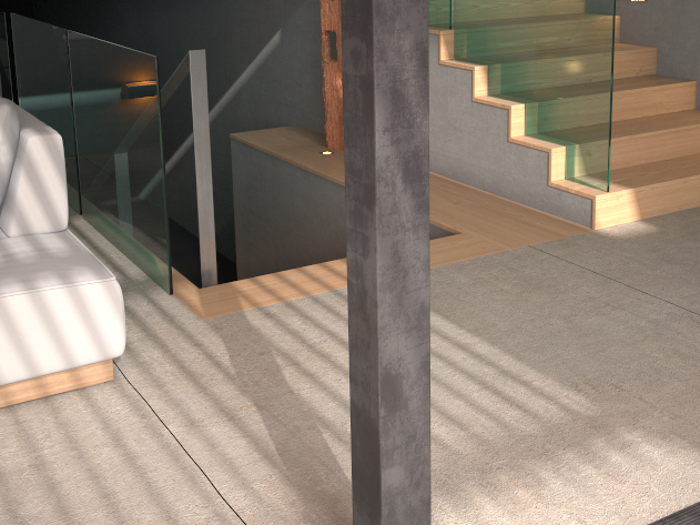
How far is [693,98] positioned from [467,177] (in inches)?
58.7

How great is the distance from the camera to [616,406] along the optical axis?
3.08 m

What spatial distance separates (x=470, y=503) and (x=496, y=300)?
4.65ft

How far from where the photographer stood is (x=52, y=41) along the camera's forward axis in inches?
202

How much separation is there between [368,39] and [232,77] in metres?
6.70

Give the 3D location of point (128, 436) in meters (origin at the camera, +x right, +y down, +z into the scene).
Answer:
(-0.65, 0.51, 2.98)

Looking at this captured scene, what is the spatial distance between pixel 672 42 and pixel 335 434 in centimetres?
397

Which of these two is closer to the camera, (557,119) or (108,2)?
(557,119)

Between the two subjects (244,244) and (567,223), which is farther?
(244,244)

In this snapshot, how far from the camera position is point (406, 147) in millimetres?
1866

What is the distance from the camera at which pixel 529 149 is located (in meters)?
5.05

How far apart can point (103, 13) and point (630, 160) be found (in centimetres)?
789

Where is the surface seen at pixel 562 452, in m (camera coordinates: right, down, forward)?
(0.60, 0.53, 2.83)

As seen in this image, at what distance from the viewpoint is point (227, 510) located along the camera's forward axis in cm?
262

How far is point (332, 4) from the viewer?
6202 millimetres

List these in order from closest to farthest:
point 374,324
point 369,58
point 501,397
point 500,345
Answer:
point 369,58, point 374,324, point 501,397, point 500,345

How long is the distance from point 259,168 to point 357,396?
4.82 metres

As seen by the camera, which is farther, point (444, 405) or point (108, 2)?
point (108, 2)

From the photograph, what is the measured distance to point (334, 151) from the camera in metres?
6.49

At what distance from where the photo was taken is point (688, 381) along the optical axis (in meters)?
3.22

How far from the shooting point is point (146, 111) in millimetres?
3935

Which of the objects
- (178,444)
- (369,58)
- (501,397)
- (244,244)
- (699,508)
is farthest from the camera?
(244,244)

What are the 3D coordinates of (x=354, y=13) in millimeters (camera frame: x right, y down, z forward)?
(8, -466, 1805)
